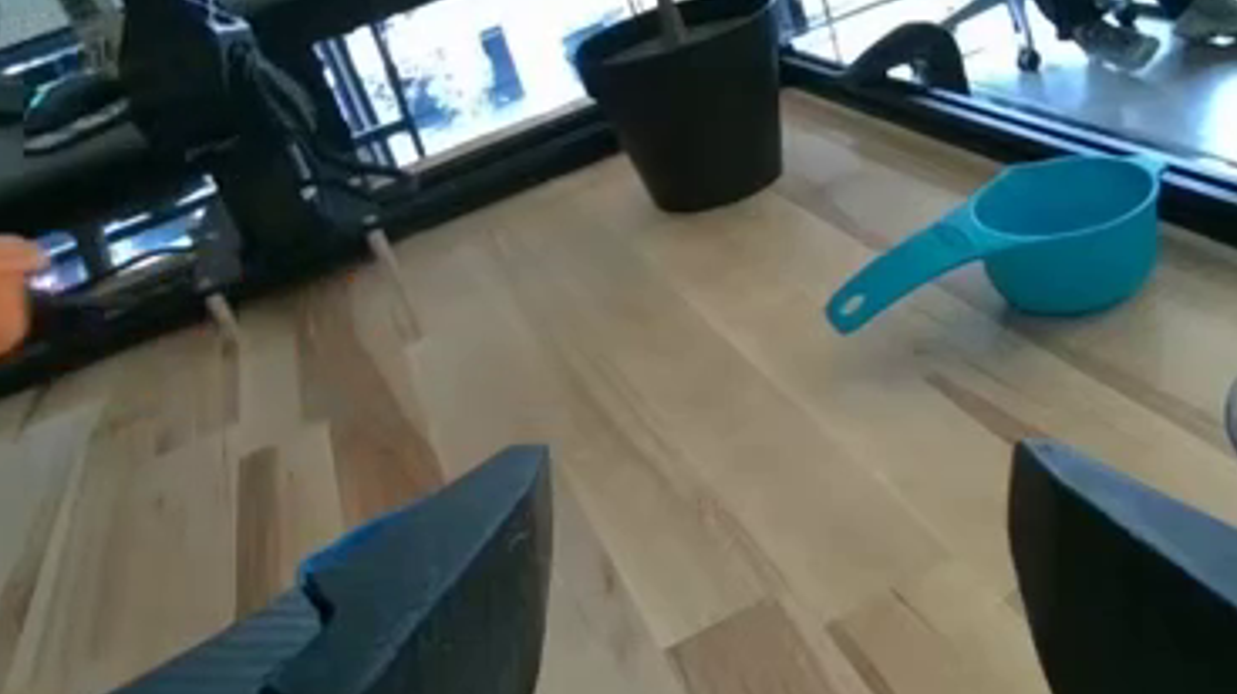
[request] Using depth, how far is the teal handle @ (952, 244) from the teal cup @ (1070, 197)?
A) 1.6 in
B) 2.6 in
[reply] B
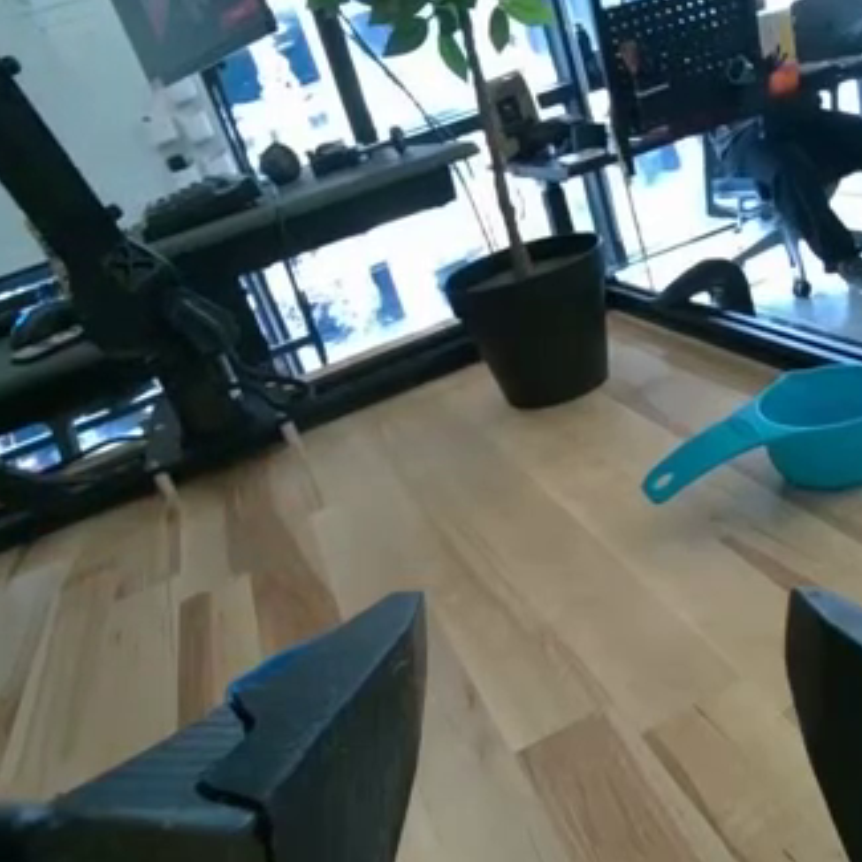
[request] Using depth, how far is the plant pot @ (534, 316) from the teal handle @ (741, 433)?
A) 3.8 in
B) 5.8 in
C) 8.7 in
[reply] C
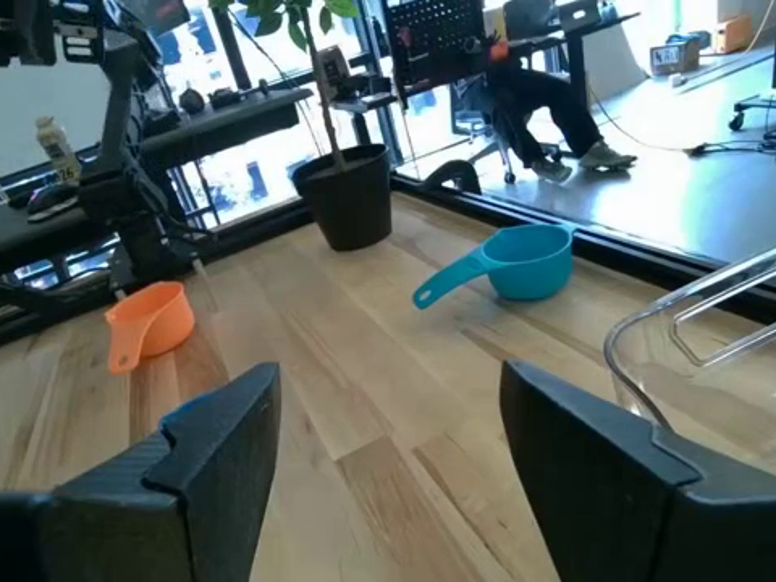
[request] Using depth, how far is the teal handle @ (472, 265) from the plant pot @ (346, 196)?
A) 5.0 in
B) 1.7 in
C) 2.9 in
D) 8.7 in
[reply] D
